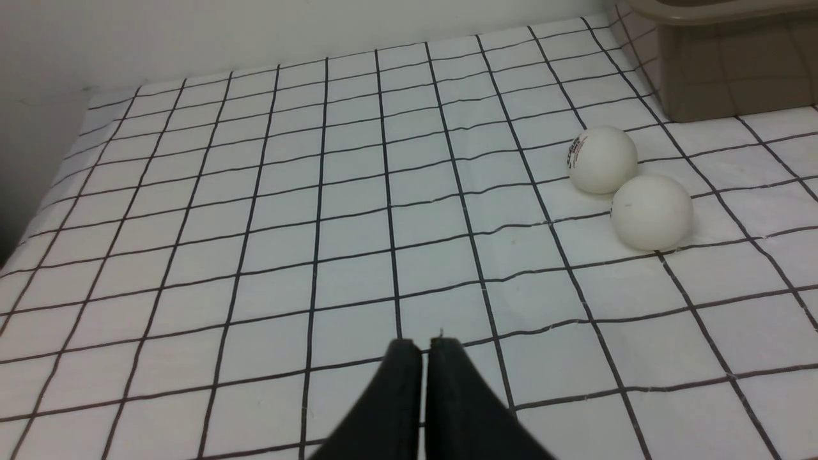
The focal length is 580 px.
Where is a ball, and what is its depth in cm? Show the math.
Position in the image: (652, 208)
Edges: (649, 250), (654, 175)
Size in pixels = √((654 - 649)² + (250 - 175)²) = 75 px
Actual size ≈ 4.2 cm
Distance from the camera = focal length × actual size / size in pixels = 580 × 4.2 / 75 = 32.5 cm
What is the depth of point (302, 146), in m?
0.457
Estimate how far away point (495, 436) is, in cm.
7.9
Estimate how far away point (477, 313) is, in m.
0.313
